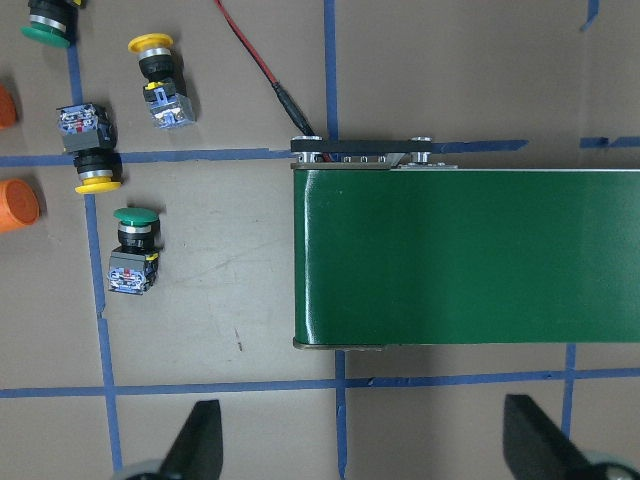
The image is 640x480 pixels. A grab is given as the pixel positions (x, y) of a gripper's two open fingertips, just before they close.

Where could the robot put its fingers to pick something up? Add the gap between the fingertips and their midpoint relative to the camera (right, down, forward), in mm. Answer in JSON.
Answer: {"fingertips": [[61, 152], [129, 146]], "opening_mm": 65, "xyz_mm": [-215, -87, 437]}

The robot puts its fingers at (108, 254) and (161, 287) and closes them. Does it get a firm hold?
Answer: Yes

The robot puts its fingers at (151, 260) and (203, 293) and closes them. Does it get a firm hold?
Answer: No

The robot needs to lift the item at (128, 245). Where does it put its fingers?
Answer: [[110, 244], [170, 252]]

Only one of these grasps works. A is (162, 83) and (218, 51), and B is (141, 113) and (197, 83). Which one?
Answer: B

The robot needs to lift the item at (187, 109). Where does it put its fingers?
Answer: [[140, 94], [192, 78]]

